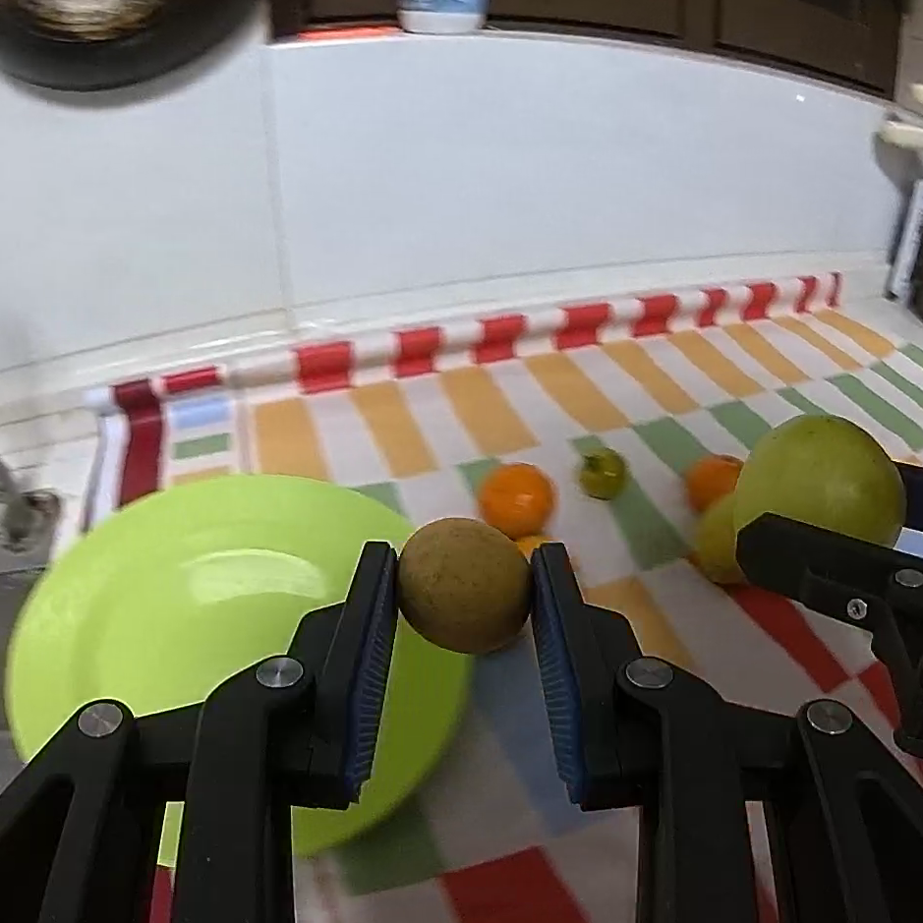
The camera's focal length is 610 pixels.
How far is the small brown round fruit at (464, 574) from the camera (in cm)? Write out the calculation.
Actual span ~ 2.6 cm
Opposite edges: (464, 518), (464, 653)
Span in the image = 653 - 518 = 135 px
Distance from the camera = focal length * actual span / span in the image = 610 * 2.6 / 135 = 11.7 cm
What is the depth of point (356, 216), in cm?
39.8
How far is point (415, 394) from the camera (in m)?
0.436
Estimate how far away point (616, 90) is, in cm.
40.7
